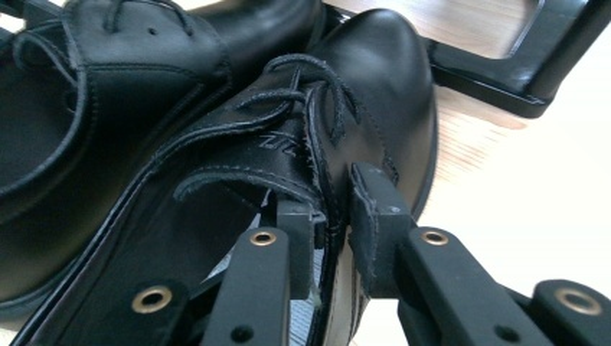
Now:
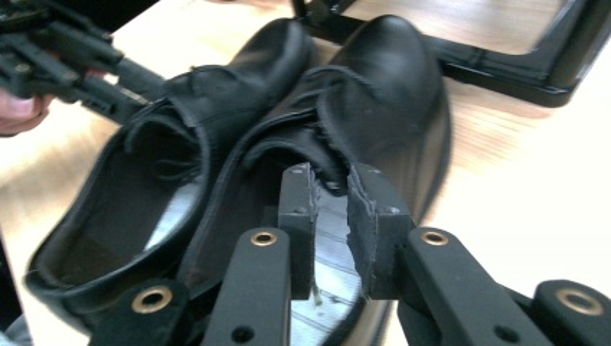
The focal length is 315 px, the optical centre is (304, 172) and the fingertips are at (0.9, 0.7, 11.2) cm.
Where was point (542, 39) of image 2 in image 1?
[514, 46]
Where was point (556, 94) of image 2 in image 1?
[535, 105]
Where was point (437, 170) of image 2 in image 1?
[424, 186]
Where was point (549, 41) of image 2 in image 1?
[523, 47]
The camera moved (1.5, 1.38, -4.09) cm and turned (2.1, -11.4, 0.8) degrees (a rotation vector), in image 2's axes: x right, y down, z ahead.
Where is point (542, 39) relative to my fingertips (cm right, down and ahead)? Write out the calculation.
In image 1: (514, 46)
Lens distortion: small
Without the rotation = (514, 46) rotated by (-2.1, 11.4, -0.8) degrees = (613, 35)
Shift in x = 613 - 542 = 71 px
Pixels from centre = 613 - 304 = 309 px
Depth = (focal length * move right - pixels from centre * move ahead) / shift = (315 * 1.5 - 309 * (-4.09)) / 71 = (472.5 - (-1263.81)) / 71 = 1736.31 / 71 = 24.5 cm
Right of the camera ~ 18.8 cm
Down from the camera ~ -10.4 cm
From the fingertips = (right, down, depth) - fingertips = (18.8, -10.4, 24.5) - (0.9, 0.7, 11.2) = (17.9, -11.1, 13.3) cm
Would closing now pinch that exact spot? no
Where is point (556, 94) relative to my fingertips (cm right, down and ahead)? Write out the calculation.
In image 1: (535, 105)
Lens distortion: small
Without the rotation = (535, 105) rotated by (-2.1, 11.4, -0.8) degrees = (646, 101)
Shift in x = 646 - 556 = 90 px
Pixels from centre = 646 - 304 = 342 px
Depth = (focal length * move right - pixels from centre * move ahead) / shift = (315 * 1.5 - 342 * (-4.09)) / 90 = (472.5 - (-1398.78)) / 90 = 1871.28 / 90 = 20.8 cm
Right of the camera ~ 16.9 cm
Down from the camera ~ -5.2 cm
From the fingertips = (right, down, depth) - fingertips = (16.9, -5.2, 20.8) - (0.9, 0.7, 11.2) = (16.0, -5.9, 9.6) cm
Would closing now pinch that exact spot? no
